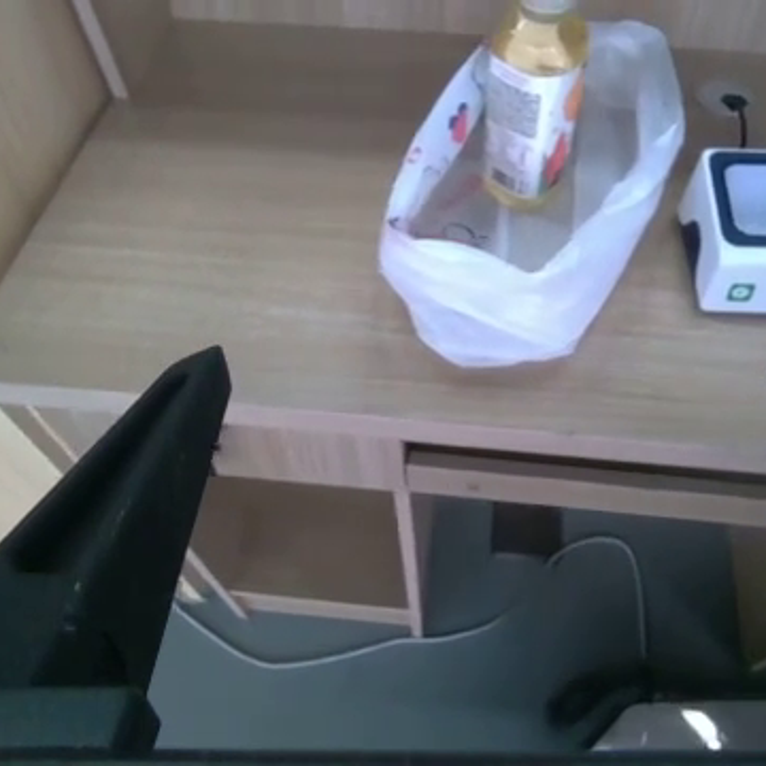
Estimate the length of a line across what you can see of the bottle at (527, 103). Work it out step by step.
Physical span: about 6.9 cm
Edges: (488, 100), (579, 108)
Span in pixels = sqrt((579 - 488)^2 + (108 - 100)^2) = 91 px
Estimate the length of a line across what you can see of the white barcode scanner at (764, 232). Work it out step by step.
Physical span: about 12.4 cm
Edges: (764, 152), (764, 313)
Span in pixels = 313 - 152 = 161 px
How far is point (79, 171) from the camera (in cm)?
62.1
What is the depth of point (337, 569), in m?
1.040
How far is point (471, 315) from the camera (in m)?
0.460
